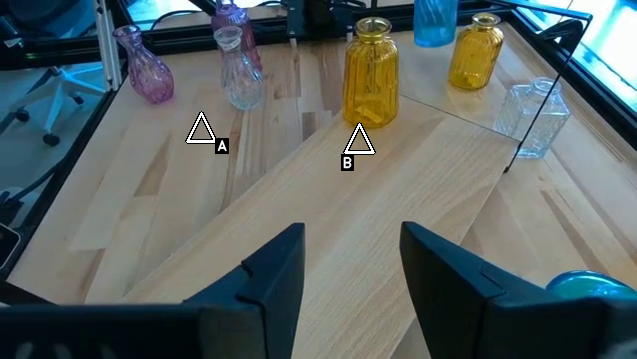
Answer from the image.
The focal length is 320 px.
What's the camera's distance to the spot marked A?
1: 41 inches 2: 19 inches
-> 2
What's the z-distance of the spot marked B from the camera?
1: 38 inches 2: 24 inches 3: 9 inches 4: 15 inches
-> 4
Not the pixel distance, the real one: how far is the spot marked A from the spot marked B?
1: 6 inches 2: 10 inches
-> 2
